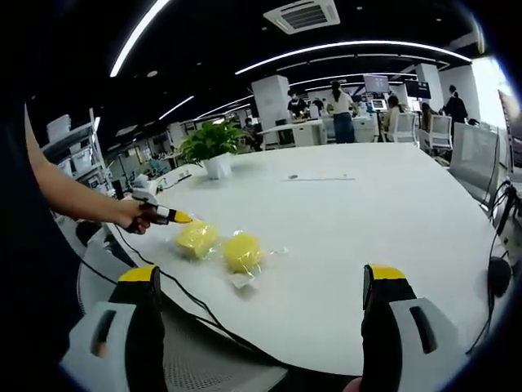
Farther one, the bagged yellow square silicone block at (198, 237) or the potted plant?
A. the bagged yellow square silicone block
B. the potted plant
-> B
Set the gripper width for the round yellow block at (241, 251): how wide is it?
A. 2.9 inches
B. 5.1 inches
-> A
